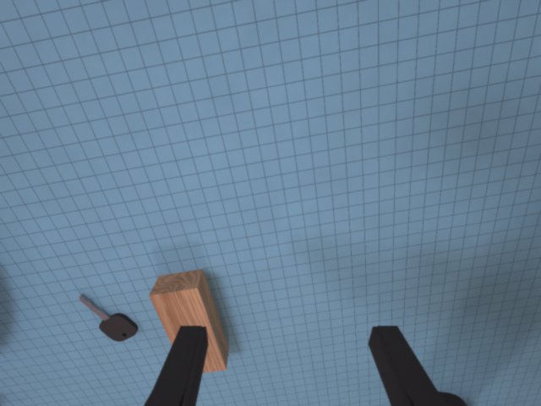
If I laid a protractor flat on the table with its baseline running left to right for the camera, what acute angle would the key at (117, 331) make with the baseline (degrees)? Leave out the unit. 60
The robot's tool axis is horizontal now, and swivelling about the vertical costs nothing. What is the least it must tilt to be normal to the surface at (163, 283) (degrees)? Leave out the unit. 0
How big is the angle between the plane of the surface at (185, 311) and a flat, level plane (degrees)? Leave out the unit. 0
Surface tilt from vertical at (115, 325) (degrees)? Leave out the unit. 90
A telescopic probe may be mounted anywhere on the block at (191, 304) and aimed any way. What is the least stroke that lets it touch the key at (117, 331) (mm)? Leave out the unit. 34
